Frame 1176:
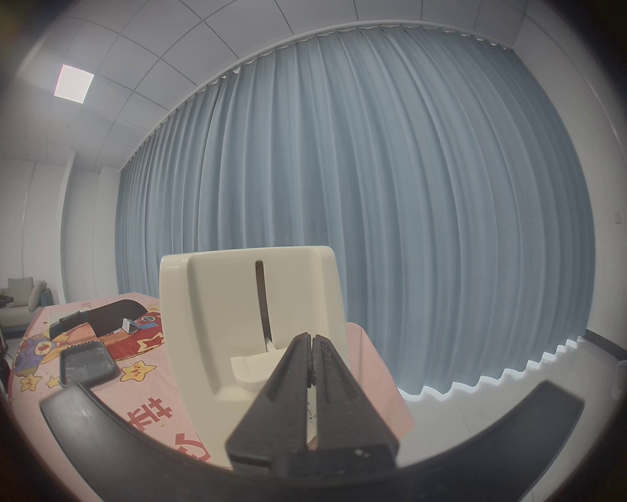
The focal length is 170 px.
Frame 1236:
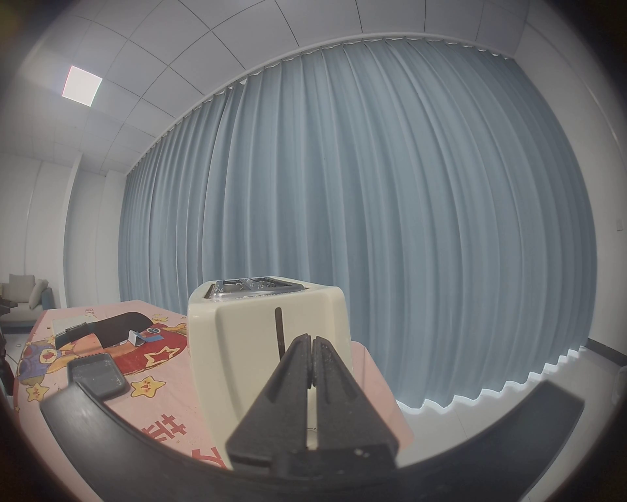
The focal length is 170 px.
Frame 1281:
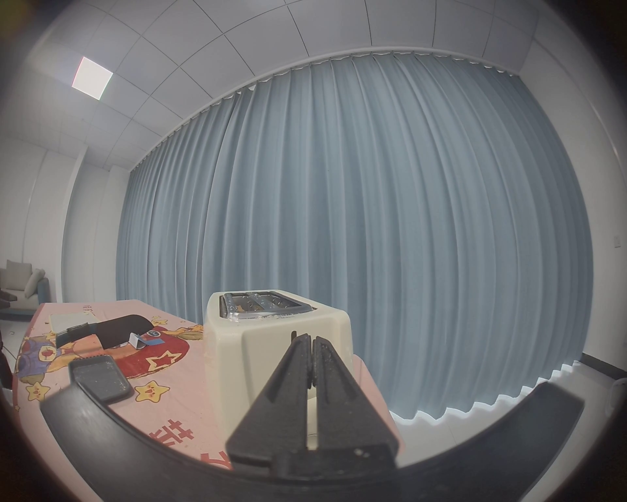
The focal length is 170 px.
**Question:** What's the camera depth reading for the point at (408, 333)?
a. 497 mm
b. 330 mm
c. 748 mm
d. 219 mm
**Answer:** c

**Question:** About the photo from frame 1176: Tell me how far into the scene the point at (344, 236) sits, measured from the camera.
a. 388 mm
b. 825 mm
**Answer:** b

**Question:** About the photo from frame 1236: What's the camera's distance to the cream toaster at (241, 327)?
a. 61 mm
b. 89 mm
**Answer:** b

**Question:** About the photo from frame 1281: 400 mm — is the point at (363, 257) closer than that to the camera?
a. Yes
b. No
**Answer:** b

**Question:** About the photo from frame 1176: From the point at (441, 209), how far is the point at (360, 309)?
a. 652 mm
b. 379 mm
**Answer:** a

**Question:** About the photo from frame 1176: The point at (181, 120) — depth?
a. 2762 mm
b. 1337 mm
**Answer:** b

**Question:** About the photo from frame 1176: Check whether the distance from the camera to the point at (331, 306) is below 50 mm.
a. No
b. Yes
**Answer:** a

